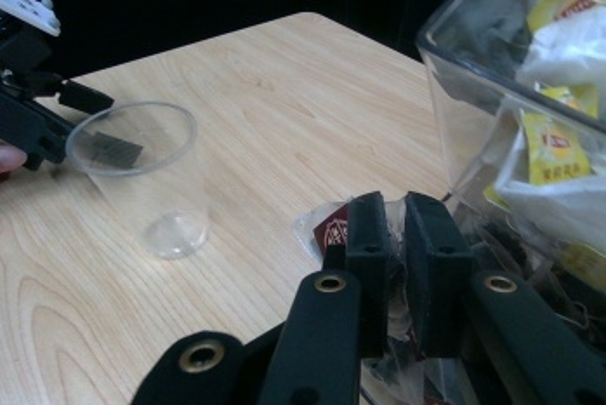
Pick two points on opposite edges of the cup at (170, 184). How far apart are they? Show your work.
Real size: about 9.7 cm
Edges: (106, 111), (207, 226)
Size in the image = sqrt((207 - 106)^2 + (226 - 111)^2) = 153 px
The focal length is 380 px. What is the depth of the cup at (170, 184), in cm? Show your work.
Distance from the camera = focal length * real size / size in the image = 380 * 9.7 / 153 = 24.1 cm
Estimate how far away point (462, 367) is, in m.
0.076
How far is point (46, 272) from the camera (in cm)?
25.9
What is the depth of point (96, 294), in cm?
25.1
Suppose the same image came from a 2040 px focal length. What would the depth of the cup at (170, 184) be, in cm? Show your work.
Distance from the camera = focal length * real size / size in the image = 2040 * 9.7 / 153 = 129.3 cm
